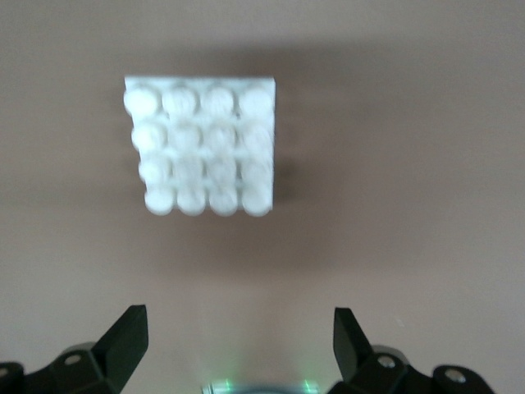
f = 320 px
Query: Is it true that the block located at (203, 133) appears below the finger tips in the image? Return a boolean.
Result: False.
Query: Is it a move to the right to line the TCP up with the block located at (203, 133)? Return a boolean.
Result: False
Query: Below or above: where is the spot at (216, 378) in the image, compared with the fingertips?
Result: Below.
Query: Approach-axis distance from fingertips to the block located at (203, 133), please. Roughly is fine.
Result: 0.13 meters.
